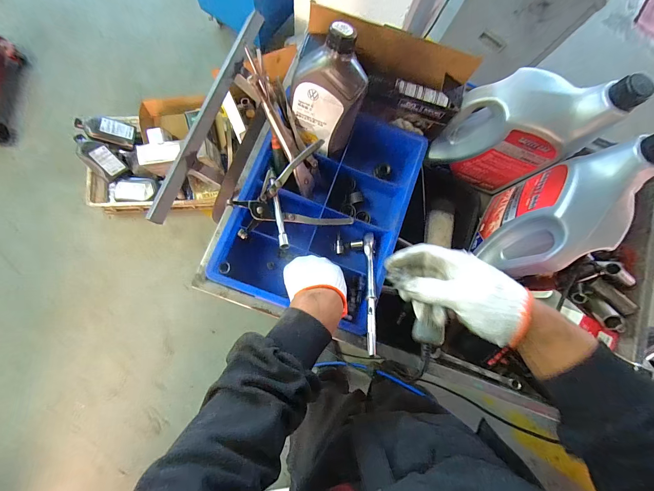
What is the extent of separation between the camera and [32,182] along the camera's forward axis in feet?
4.765

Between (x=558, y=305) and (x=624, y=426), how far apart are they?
13.17 inches

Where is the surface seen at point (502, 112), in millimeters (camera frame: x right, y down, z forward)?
(281, -212, 471)

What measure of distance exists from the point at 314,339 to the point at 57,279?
5.397 ft

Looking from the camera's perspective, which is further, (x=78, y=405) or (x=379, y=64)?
(x=78, y=405)

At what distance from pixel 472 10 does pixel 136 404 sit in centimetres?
207.3

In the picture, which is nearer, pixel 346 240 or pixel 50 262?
pixel 346 240

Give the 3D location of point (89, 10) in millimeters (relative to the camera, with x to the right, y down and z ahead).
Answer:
(-1294, -1280, 1606)

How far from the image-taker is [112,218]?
1.416 metres

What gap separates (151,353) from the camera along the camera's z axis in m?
1.358

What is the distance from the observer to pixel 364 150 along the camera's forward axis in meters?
0.590

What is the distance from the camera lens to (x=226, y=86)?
1.615ft

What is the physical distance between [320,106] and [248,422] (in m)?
0.442

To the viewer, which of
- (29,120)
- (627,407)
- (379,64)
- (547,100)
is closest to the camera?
(627,407)

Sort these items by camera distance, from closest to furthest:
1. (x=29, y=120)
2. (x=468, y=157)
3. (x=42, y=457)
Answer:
(x=468, y=157), (x=42, y=457), (x=29, y=120)

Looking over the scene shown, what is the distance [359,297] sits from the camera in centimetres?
53.5

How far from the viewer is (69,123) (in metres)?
1.467

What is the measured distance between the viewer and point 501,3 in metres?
0.930

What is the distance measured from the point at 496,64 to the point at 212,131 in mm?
1219

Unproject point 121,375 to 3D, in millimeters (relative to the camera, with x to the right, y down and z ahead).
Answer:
(-933, 590, 1340)

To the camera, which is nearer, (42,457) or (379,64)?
(379,64)

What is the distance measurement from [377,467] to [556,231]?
1.415 ft

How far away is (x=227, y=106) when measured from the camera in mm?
1265
